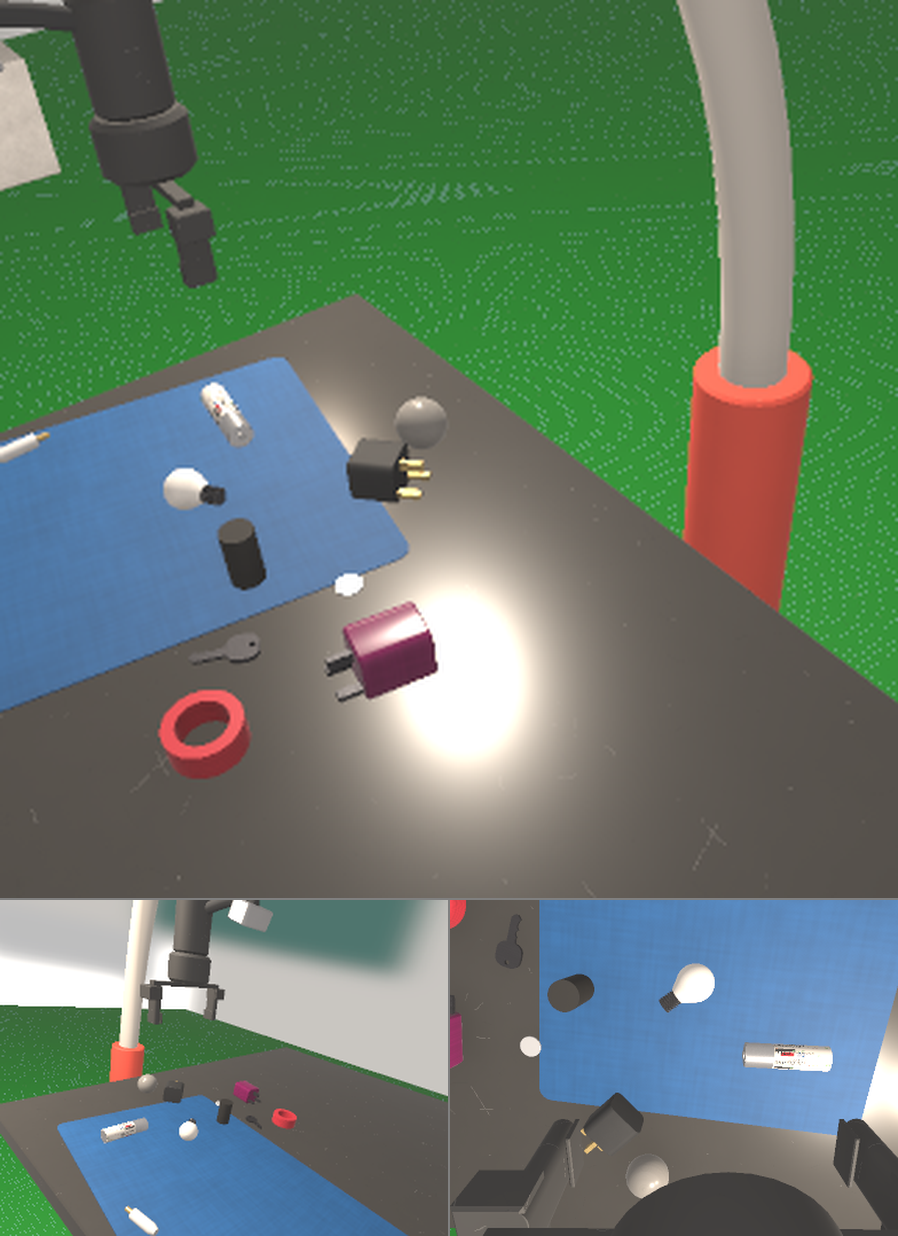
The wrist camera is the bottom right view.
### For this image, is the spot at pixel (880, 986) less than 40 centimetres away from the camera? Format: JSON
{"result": true}

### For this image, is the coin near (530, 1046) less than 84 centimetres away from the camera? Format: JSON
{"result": true}

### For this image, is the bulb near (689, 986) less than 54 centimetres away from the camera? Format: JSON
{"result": true}

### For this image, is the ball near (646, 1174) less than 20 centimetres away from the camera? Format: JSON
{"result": false}

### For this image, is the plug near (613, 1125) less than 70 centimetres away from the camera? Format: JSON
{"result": true}

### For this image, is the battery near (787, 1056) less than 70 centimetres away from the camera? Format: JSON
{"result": true}

